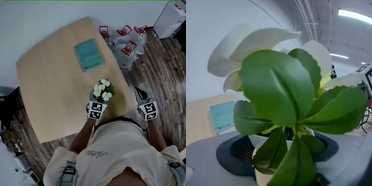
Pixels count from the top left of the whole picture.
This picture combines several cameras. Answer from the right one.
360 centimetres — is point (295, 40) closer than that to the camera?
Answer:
yes
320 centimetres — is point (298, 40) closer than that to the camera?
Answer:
yes
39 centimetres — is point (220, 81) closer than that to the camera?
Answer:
no
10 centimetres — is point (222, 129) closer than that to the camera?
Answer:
no
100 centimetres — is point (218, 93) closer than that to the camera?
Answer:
yes
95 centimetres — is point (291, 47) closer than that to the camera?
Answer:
no
